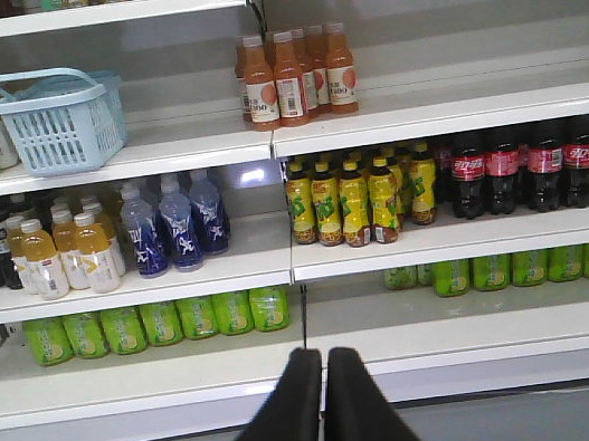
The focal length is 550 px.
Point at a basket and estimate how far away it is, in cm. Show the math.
Pixel: (63, 131)
Edge pixels: (6, 127), (123, 113)
Size in pixels = √((123 - 6)² + (127 - 113)²) = 118 px
Real size ≈ 25.3 cm
Depth = focal length × real size / size in pixels = 550 × 25.3 / 118 = 117.9 cm
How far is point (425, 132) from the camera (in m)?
1.15
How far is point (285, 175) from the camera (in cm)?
134.7
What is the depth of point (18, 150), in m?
1.09
